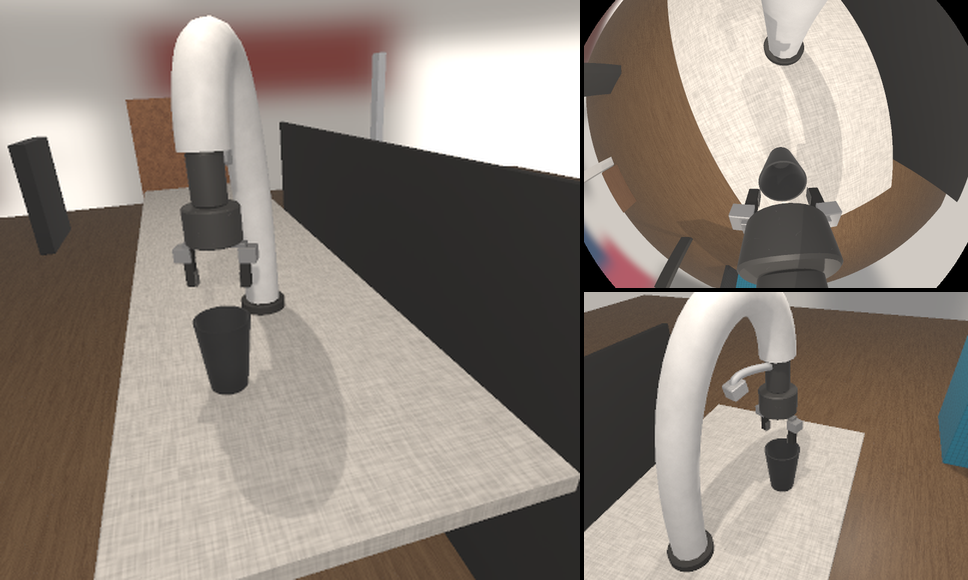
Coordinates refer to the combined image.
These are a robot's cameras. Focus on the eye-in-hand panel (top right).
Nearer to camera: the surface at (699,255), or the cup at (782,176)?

the cup at (782,176)

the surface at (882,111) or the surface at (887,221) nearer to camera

the surface at (882,111)

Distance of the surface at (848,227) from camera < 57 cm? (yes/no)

no

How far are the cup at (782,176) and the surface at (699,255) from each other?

about 279.0 cm

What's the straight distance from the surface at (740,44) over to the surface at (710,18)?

about 14.7 cm

